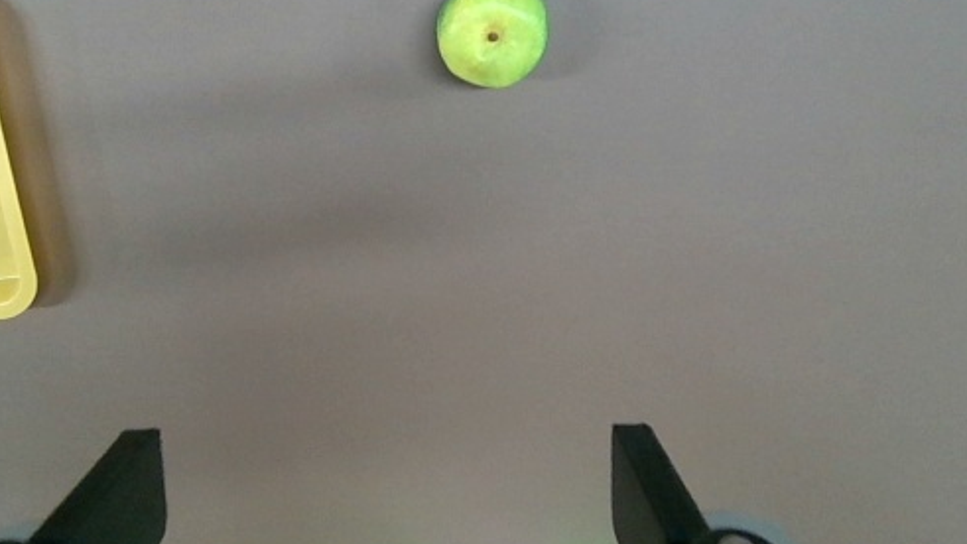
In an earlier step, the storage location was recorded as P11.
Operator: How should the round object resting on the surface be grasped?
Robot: It should be gripped gently from both sides so that it is neither bruised nor allowed to roll away.
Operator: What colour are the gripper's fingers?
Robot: Black
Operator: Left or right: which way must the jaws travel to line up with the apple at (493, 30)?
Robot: right
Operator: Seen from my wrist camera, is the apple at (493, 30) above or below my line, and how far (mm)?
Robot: up: 107
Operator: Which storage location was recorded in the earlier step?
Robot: The storage location recorded was P11.
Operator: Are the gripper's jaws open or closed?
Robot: The gripper's jaws are open, with a wide gap between them.
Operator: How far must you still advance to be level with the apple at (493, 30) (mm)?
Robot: 355
